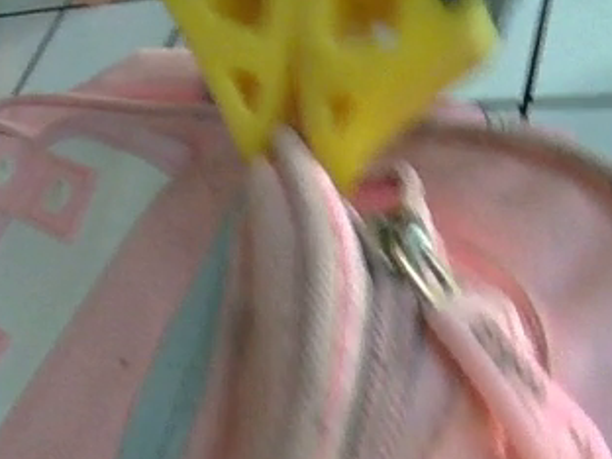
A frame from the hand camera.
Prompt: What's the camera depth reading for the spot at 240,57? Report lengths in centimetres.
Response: 12.2 centimeters

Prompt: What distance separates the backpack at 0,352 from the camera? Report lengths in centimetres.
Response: 22.0 centimeters

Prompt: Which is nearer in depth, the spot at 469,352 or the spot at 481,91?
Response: The spot at 469,352

